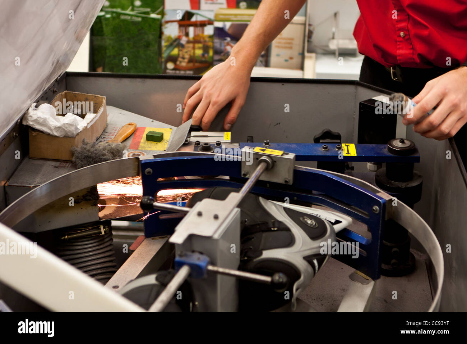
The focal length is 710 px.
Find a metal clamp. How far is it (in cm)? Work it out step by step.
Position in the image: (271, 158)
Edge pixels: (242, 157), (292, 170)
Size in the image = √((292 − 242)² + (170 − 157)²) = 52 px
Actual size ≈ 8.6 cm
Distance = focal length × actual size / size in the image = 710 × 8.6 / 52 = 117.4 cm
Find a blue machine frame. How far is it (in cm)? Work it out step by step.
Position in the image: (296, 191)
Edge pixels: (141, 169), (384, 222)
Size in the image = √((384 − 141)² + (222 − 169)²) = 249 px
Actual size ≈ 40.5 cm
Distance = focal length × actual size / size in the image = 710 × 40.5 / 249 = 115.5 cm
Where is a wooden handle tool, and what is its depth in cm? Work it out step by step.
Position in the image: (124, 133)
Edge pixels: (109, 143), (135, 123)
Size in the image = √((135 − 109)² + (143 − 123)²) = 33 px
Actual size ≈ 6.8 cm
Distance = focal length × actual size / size in the image = 710 × 6.8 / 33 = 146.3 cm
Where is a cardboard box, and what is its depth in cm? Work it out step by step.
Position in the image: (64, 143)
Edge pixels: (33, 158), (103, 96)
Size in the image = √((103 − 33)² + (158 − 96)²) = 94 px
Actual size ≈ 18.3 cm
Distance = focal length × actual size / size in the image = 710 × 18.3 / 94 = 138.2 cm
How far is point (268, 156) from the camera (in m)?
1.157
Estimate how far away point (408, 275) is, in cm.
123.3
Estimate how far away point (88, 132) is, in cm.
138.0
